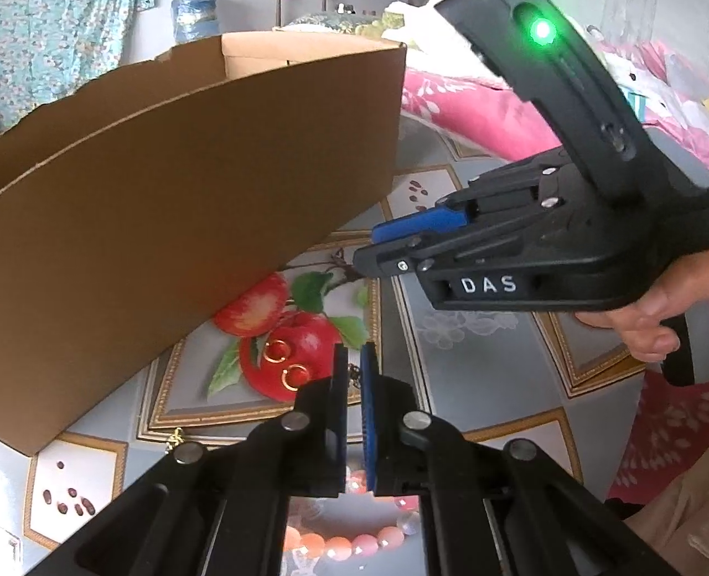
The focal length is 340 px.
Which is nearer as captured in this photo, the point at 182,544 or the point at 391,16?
the point at 182,544

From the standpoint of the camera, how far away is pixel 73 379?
0.109 metres

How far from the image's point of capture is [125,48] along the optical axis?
3.661 ft

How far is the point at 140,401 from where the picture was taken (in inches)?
5.23

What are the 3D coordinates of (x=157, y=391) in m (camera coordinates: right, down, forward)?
(-0.093, 0.050, 0.138)

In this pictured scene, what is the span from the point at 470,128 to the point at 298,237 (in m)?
0.250

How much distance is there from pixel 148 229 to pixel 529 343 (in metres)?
0.187

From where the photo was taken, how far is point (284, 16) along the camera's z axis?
1.541 meters

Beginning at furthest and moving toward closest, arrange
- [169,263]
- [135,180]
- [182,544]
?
[169,263] > [135,180] > [182,544]

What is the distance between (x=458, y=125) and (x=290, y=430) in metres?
0.357

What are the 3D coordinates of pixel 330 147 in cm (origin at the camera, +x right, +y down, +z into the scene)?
(-1.2, -7.3, 16.7)

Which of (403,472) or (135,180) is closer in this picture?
(403,472)

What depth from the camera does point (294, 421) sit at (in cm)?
7.9

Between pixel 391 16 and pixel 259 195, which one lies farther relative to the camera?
pixel 391 16

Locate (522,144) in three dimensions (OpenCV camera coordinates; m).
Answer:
(0.168, -0.141, 0.288)

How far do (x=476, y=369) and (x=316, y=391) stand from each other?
0.092 meters

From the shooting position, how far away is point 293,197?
168mm

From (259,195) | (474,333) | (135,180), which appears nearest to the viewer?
(135,180)

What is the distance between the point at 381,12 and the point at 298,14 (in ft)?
2.144

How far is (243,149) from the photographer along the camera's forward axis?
12.5cm

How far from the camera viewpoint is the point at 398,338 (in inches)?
6.54

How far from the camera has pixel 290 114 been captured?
5.24 inches

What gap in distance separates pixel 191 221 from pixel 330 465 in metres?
0.106
